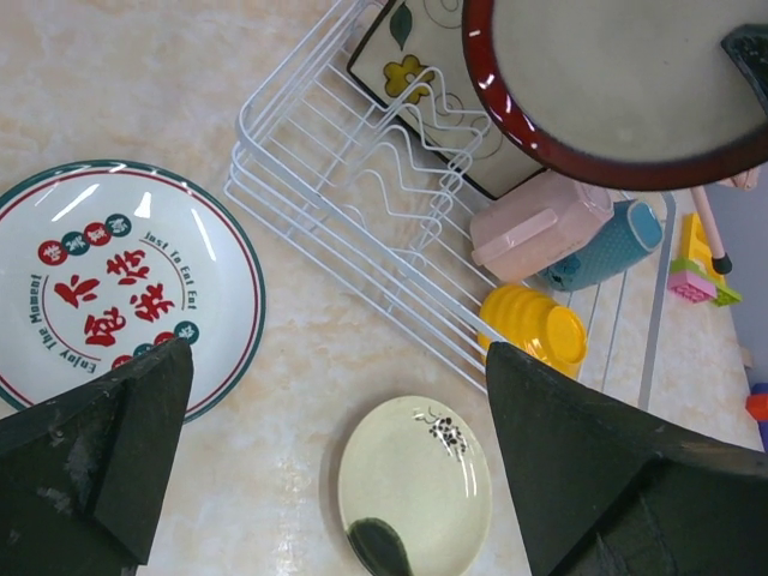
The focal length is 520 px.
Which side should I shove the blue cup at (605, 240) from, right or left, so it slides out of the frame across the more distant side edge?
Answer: right
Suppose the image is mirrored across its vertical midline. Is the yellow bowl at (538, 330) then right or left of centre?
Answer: left
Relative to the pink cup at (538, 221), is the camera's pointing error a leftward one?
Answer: yes
